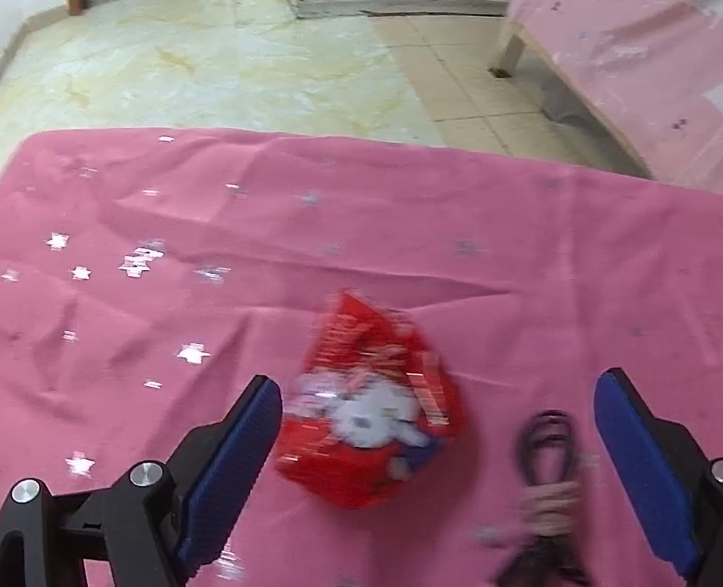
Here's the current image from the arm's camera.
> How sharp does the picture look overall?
Somewhat blurry
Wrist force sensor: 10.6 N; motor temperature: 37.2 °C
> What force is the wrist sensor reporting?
The wrist force sensor is reporting 10.6 N.
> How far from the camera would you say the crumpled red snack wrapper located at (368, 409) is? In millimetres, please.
143 mm.
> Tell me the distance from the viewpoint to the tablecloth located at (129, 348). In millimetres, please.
176 mm.
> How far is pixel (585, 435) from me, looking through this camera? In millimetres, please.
169 mm.
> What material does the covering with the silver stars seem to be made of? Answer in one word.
Fabric
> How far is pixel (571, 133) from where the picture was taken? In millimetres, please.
1458 mm.
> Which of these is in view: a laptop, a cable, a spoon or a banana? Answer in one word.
Cable
